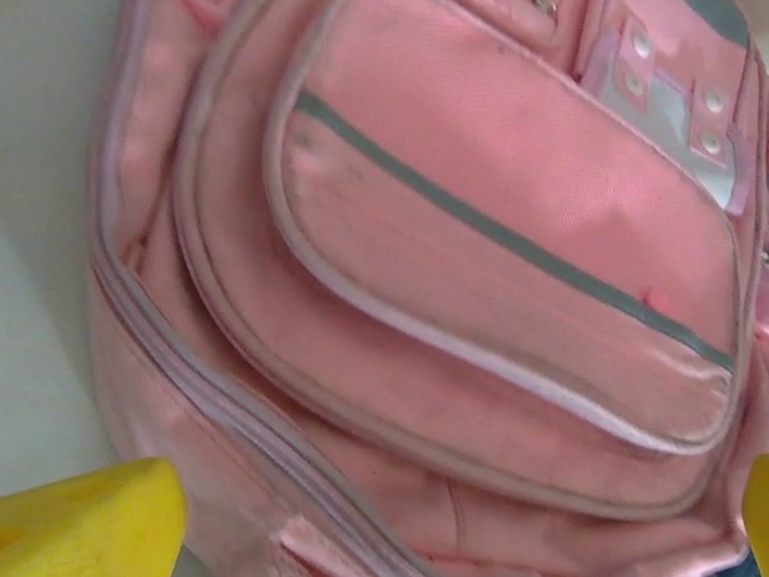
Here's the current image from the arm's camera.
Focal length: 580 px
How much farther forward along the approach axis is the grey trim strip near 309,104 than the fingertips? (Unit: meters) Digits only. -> 0.119
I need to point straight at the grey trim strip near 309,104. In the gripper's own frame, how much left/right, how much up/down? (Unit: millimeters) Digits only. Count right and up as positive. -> (-49, 37)
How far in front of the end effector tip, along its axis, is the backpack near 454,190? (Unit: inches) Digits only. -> 5.3
